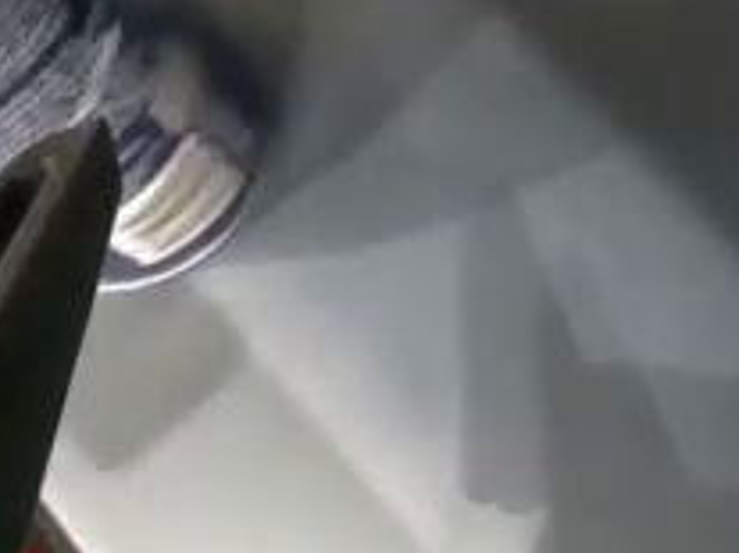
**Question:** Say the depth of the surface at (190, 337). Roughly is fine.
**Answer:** 27 centimetres.

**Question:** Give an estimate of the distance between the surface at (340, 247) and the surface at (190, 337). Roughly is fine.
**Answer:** 4 centimetres.

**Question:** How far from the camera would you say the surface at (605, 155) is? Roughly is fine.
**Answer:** 27 centimetres.

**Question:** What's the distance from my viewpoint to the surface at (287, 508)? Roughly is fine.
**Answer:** 26 centimetres.

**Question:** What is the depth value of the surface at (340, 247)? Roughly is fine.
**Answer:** 27 centimetres.

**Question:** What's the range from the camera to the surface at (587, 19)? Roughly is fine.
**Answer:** 28 centimetres.

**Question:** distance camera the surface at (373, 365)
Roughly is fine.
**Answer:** 26 centimetres.

